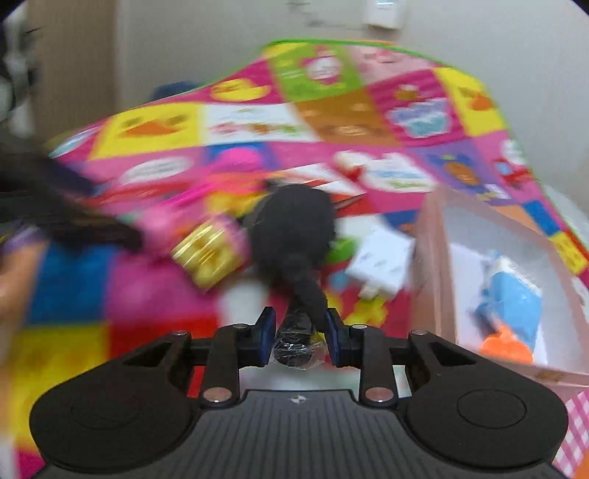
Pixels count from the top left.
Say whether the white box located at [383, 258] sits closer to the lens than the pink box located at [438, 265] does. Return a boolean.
false
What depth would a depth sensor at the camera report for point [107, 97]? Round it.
151 centimetres
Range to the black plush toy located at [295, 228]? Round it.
19 centimetres
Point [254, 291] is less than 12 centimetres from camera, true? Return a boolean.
false
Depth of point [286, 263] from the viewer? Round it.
18 centimetres
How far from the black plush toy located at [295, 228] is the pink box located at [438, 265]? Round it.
11 centimetres
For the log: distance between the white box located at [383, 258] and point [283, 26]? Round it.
130 centimetres
